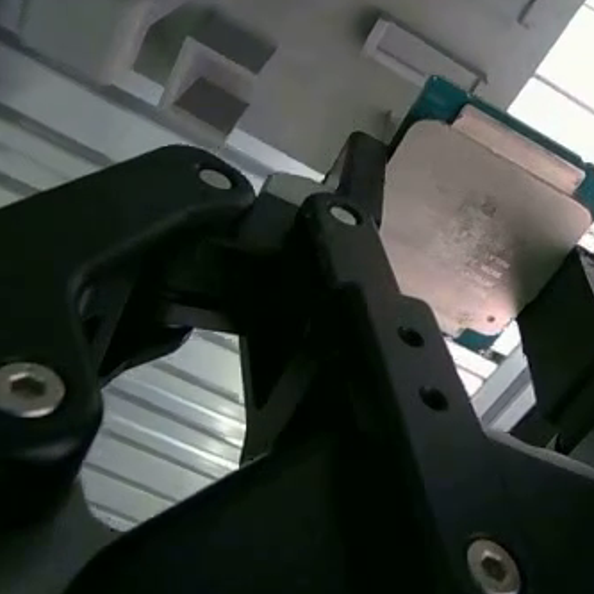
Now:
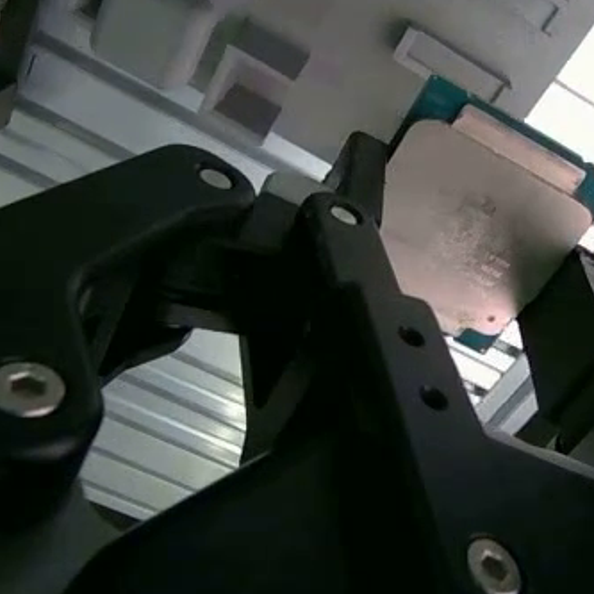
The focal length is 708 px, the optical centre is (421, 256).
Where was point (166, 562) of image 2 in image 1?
on the gripper
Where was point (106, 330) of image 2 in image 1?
on the gripper
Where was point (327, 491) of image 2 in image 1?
on the gripper
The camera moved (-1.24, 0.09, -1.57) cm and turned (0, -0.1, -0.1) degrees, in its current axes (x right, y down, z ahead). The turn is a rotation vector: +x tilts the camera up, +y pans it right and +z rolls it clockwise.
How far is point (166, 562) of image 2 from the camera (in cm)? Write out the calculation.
Match in image 1: it moves with the camera, so can't triangulate
Depth ≈ 5.7 cm
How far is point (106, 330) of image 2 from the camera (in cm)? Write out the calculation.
Match in image 1: it moves with the camera, so can't triangulate
Depth ≈ 8.7 cm
